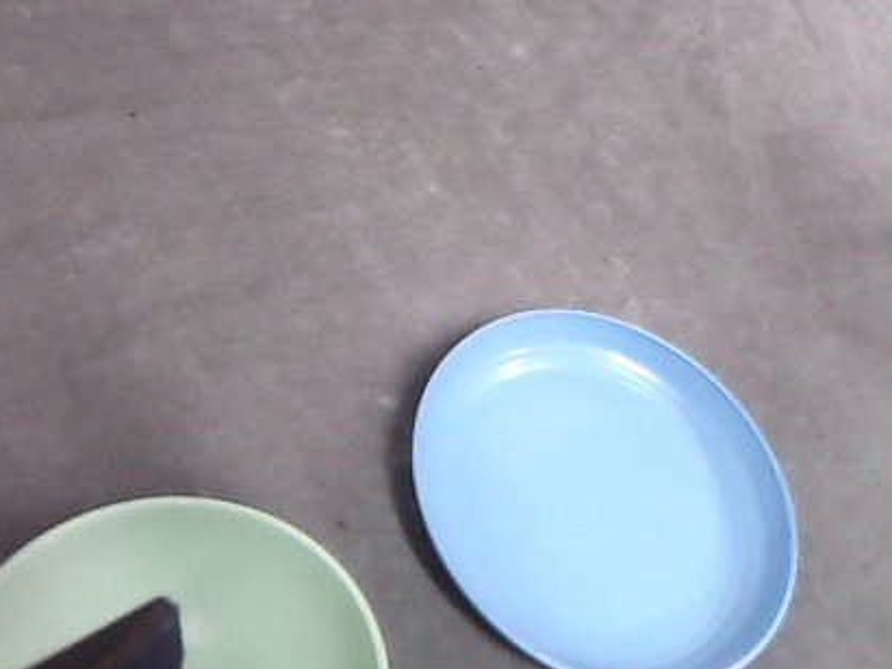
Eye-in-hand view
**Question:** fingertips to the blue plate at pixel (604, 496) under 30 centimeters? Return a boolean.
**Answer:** False

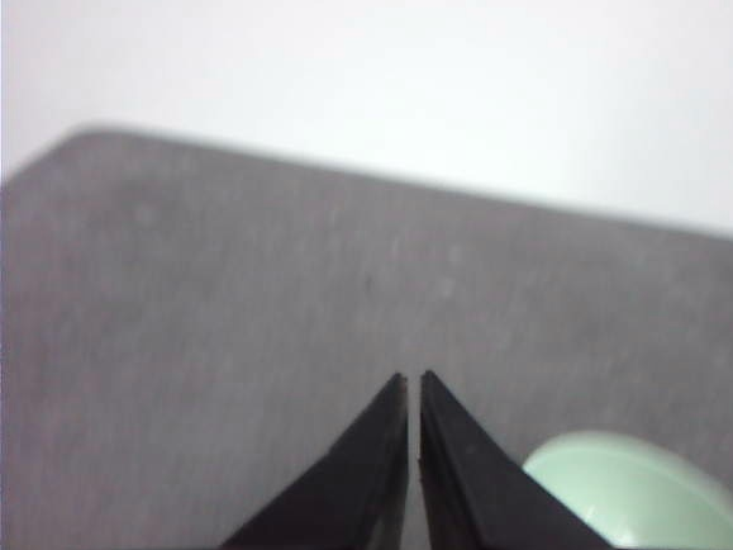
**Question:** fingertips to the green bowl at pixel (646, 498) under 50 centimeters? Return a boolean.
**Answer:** True

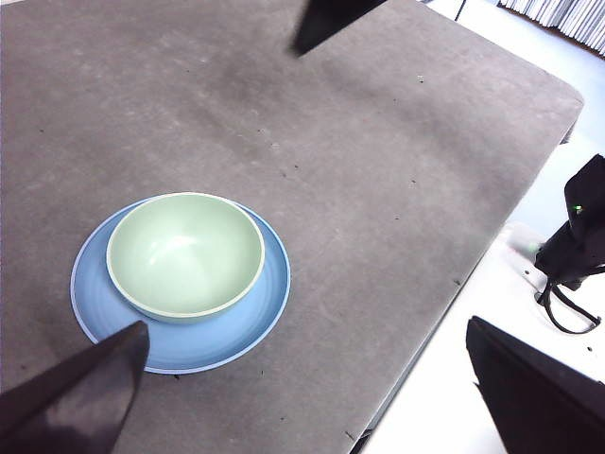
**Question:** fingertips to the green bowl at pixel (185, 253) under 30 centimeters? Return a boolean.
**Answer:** False

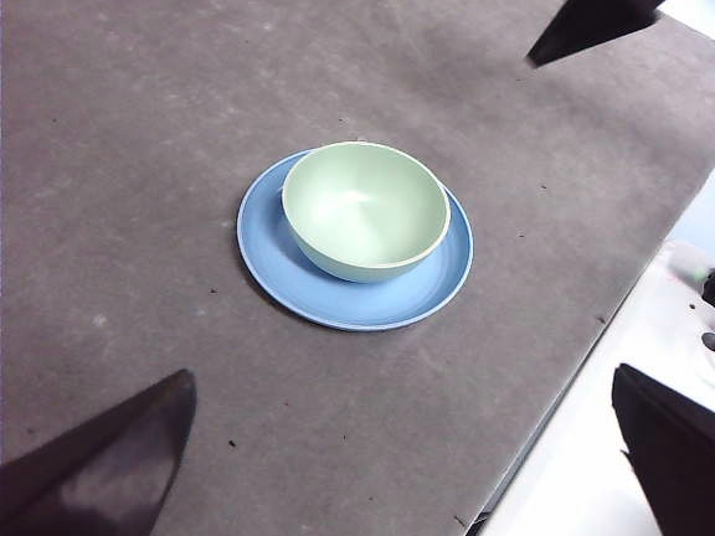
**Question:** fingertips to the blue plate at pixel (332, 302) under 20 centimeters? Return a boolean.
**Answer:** False

